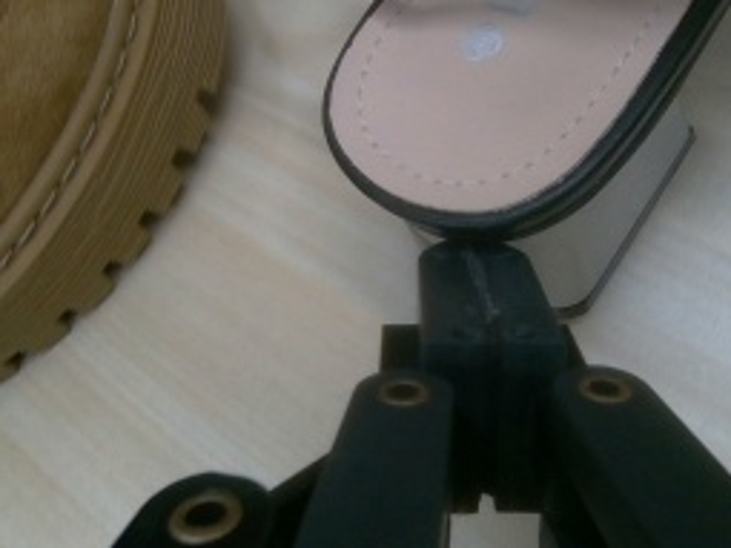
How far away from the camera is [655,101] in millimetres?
81

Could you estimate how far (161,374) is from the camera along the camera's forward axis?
0.558 feet

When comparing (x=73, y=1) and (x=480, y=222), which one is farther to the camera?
(x=73, y=1)

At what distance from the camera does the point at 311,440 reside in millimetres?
151

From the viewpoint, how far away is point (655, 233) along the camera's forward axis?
5.30 inches

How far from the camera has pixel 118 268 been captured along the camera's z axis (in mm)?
183

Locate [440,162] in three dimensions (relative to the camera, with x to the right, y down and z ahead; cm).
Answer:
(1.1, -1.6, 9.0)

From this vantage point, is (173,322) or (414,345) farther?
(173,322)

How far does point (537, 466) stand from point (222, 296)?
0.111 meters

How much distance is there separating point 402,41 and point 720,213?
0.081m

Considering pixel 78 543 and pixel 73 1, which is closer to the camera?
pixel 73 1

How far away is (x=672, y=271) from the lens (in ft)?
0.432

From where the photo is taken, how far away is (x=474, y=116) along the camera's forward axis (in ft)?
0.299

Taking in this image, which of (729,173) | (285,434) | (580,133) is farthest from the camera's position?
(285,434)

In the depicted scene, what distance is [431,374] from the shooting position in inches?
3.03

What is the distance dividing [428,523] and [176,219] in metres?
0.146

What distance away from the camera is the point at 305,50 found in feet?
0.590

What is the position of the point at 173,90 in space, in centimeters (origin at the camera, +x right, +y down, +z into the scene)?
(-4.9, -4.7, 16.2)

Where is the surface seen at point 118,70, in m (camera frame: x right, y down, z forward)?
(-0.059, -0.049, 0.153)

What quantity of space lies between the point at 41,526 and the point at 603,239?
15.8 centimetres

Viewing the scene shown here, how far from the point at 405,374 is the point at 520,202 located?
0.029m

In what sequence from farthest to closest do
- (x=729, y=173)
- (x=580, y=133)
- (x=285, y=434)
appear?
(x=285, y=434) > (x=729, y=173) > (x=580, y=133)

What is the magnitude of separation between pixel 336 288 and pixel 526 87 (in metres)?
0.082
